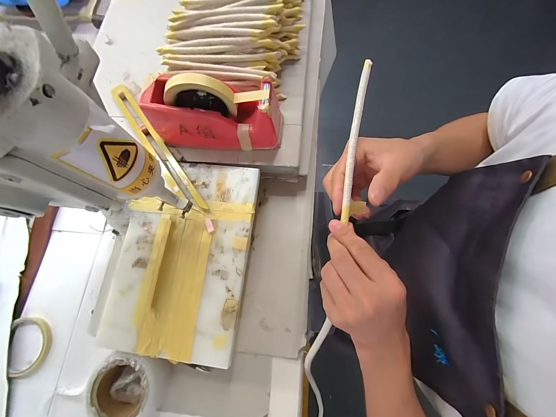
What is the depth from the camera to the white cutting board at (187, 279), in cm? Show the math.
Edge pixels: (193, 164), (161, 358)
Physical size parallel to the image plane ≈ 30.9 cm
Size in the image = √((193 - 161)² + (358 - 164)²) = 197 px
Focal length ≈ 250 px
Depth = focal length × physical size / size in the image = 250 × 30.9 / 197 = 39.2 cm
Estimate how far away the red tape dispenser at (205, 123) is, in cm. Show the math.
Edge pixels: (138, 104), (282, 116)
Physical size parallel to the image plane ≈ 22.3 cm
Size in the image = √((282 - 138)² + (116 - 104)²) = 144 px
Depth = focal length × physical size / size in the image = 250 × 22.3 / 144 = 38.7 cm
